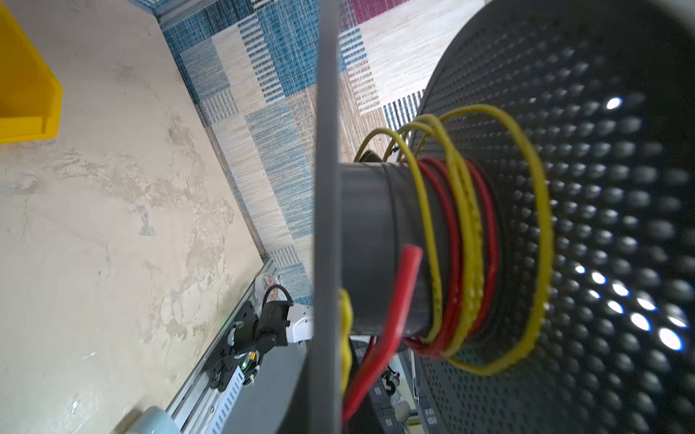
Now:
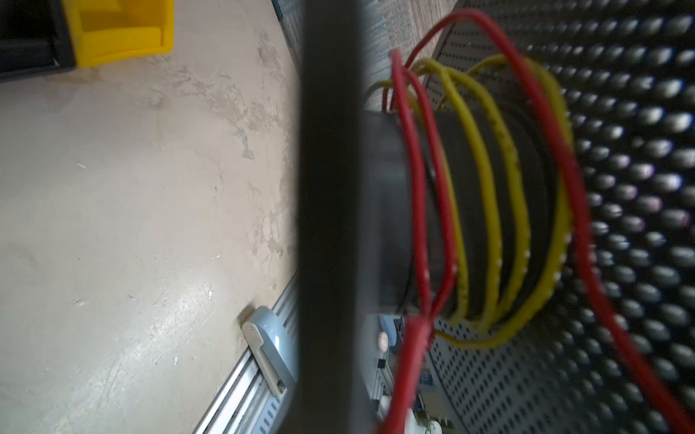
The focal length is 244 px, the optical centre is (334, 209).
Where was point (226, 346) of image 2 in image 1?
out of view
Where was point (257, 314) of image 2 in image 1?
[143, 420]
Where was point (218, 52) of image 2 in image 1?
[119, 134]
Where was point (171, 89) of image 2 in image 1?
[51, 171]
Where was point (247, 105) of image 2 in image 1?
[150, 182]
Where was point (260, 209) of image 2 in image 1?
[158, 289]
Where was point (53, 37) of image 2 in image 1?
out of view
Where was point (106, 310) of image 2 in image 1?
out of view
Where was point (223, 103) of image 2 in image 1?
[119, 182]
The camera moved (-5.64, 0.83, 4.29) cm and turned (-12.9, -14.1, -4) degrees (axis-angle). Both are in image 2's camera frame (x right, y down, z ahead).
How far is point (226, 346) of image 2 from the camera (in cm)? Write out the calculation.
Same point in image 1: out of view, so can't triangulate
Depth by eye ≈ 36.2 cm
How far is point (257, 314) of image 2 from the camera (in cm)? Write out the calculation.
Same point in image 1: (143, 420)
Lens distortion: small, but non-square pixels can throw off triangulation
Depth by eye ≈ 39.3 cm
